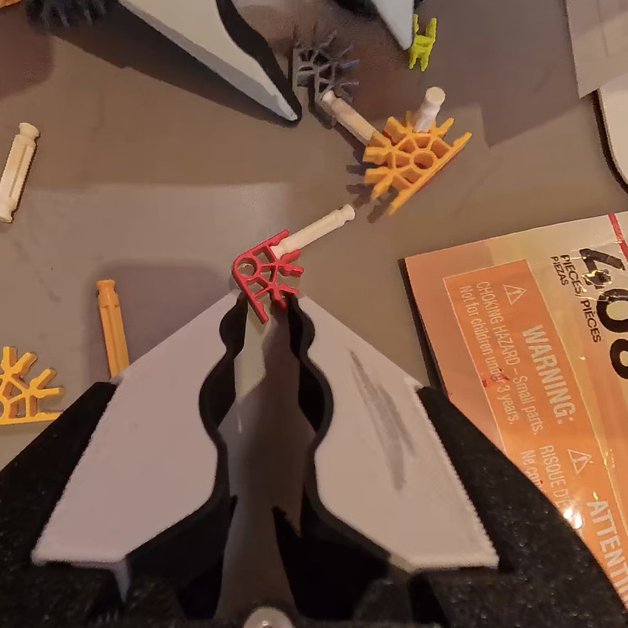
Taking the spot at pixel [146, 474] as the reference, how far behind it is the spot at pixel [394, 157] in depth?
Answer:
approximately 91 mm
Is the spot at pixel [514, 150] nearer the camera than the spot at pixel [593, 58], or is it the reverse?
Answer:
the spot at pixel [593, 58]
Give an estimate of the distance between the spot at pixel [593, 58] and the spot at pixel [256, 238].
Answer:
approximately 112 mm
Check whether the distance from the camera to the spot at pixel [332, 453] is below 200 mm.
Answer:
yes
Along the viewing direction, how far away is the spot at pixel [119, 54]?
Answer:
approximately 162 mm
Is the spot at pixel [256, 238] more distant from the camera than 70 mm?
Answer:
yes
